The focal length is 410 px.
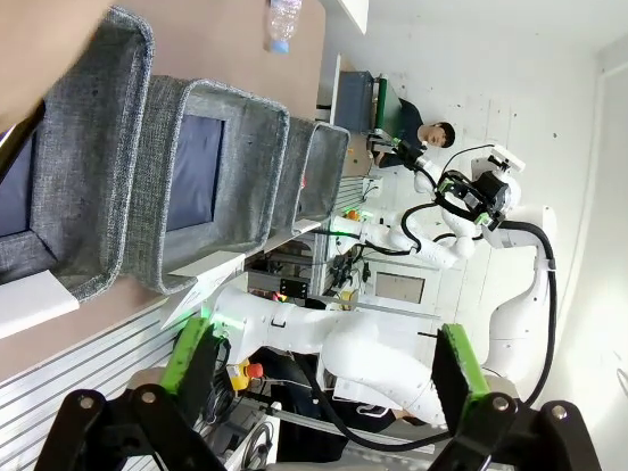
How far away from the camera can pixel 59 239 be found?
32.4 cm

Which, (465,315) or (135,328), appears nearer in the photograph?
(135,328)

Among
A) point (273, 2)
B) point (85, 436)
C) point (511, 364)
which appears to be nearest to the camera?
point (85, 436)

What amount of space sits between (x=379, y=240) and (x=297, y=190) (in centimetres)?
129.1

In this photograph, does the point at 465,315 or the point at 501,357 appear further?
the point at 465,315

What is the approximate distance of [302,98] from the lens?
36.44 inches

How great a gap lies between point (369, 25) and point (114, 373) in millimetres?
3234

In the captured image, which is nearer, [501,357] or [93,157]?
[93,157]

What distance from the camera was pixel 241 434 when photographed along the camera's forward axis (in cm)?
103.5

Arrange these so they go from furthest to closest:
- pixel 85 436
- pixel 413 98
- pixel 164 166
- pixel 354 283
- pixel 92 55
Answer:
pixel 413 98 > pixel 354 283 > pixel 164 166 > pixel 92 55 > pixel 85 436

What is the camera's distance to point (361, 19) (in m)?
1.34

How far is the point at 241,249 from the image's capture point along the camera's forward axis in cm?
60.4

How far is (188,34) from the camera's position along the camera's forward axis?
0.48 meters

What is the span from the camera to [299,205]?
101.4 centimetres

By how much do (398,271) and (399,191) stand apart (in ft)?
1.89

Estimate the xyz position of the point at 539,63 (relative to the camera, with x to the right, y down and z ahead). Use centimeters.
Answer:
(174.9, -131.1, 265.4)

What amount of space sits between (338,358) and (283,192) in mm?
374

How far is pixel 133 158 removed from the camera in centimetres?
30.6

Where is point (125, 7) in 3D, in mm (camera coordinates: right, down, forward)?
(-201, -246, 365)

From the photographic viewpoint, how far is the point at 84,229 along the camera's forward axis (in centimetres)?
32.7

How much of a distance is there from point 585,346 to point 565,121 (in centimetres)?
166.1

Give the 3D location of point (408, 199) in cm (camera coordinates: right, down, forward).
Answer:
(68.7, -25.7, 292.5)

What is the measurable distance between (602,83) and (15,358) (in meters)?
3.53
